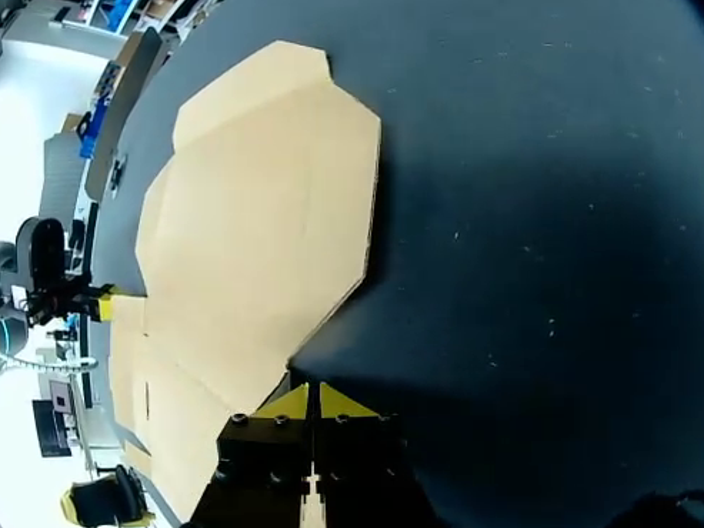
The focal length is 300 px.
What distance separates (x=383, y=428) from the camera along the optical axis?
0.072 metres

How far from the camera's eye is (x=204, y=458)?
15.8 centimetres

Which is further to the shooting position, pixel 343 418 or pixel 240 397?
pixel 240 397

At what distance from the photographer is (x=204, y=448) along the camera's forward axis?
0.158 metres

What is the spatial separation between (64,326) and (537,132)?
1.826 meters

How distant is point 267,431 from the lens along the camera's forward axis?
6.7 centimetres

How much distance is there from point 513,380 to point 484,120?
0.083m

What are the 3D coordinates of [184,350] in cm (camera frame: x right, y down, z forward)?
(-11.5, 6.0, 18.0)

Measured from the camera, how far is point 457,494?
0.074 m

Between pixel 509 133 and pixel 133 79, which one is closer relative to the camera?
pixel 509 133

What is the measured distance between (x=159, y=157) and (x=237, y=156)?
0.192m

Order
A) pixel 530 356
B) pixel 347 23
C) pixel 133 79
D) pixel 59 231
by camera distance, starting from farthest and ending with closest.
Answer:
1. pixel 133 79
2. pixel 59 231
3. pixel 347 23
4. pixel 530 356

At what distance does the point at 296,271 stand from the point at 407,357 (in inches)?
2.26

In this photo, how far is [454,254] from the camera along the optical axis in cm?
9.1

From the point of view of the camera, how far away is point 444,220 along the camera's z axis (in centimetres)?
9.4

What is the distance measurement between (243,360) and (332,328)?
0.194 ft

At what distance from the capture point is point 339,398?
9.0 cm

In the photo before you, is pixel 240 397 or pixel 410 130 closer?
pixel 410 130

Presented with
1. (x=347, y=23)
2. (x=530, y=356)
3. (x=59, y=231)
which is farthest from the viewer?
(x=59, y=231)

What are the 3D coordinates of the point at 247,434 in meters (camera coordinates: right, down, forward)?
(-0.026, 0.043, 0.064)

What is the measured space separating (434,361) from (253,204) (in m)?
0.116

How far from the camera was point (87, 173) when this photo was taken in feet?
3.636

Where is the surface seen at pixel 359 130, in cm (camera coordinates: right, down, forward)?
(0.4, -5.2, 11.0)
